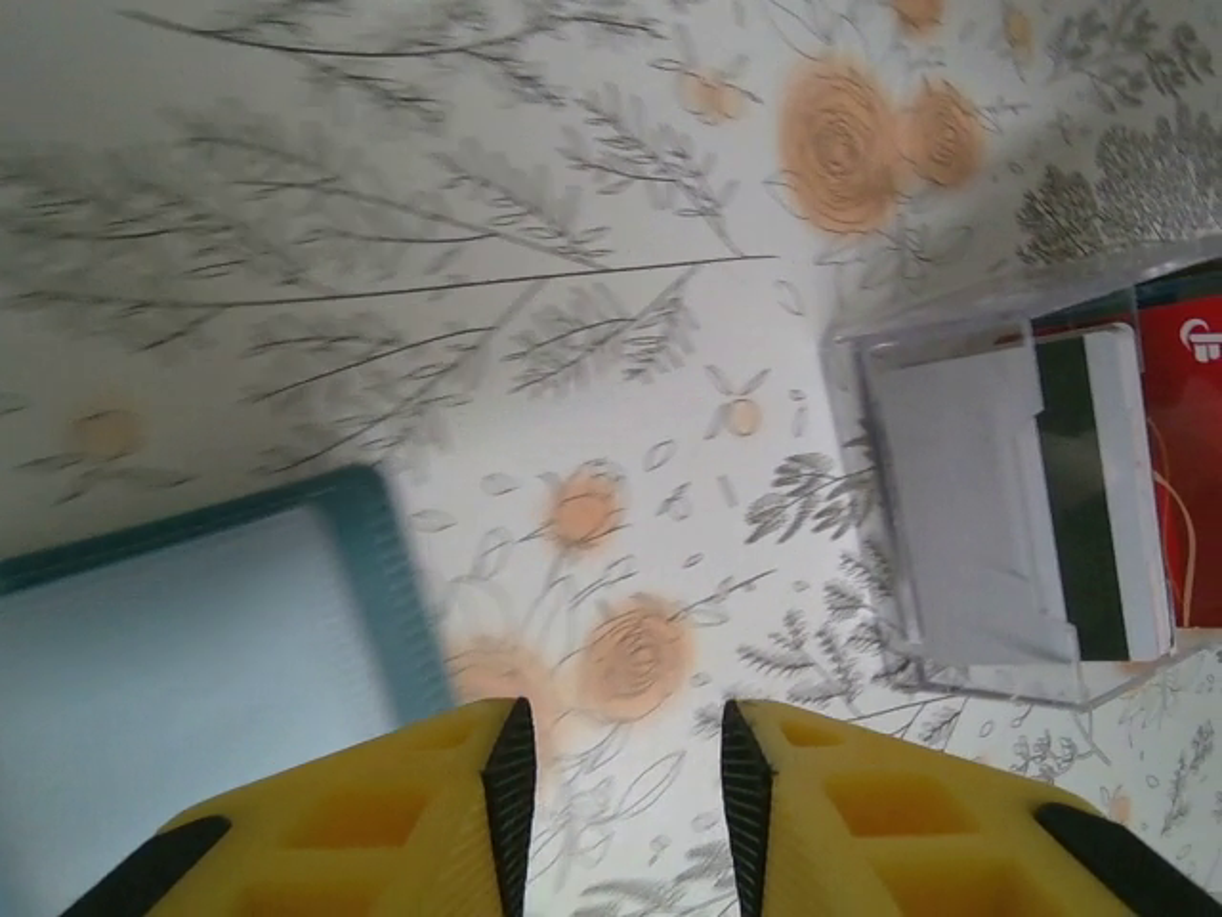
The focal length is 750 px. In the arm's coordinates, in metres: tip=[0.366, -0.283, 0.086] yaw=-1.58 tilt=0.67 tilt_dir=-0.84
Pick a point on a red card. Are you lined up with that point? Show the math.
Red card: pixel (1180, 344)
Where the gripper would land if lowered straight down: (462, 623)
Error right in the picture ~ 0.154 m
Error up in the picture ~ 0.058 m
Picture right, in the arm's axes = (cos(yaw), sin(yaw)) = (cos(-1.58), sin(-1.58)) = (-0.009, -1.000)
Picture up, in the arm's axes = (-sin(yaw), cos(yaw)) = (1.000, -0.009)
Move = error right * picture right + error up * picture up = 0.154 * (-0.009, -1.000) + 0.058 * (1.000, -0.009) = (0.057, -0.155) m
Goal = tip + move = (0.366, -0.283) + (0.057, -0.155) = (0.423, -0.438) m
Length of the move = sqrt(0.057**2 + (-0.155)**2) = 0.165 m
Lined up (within 0.02 m)? 0.165 >= 0.02, so no
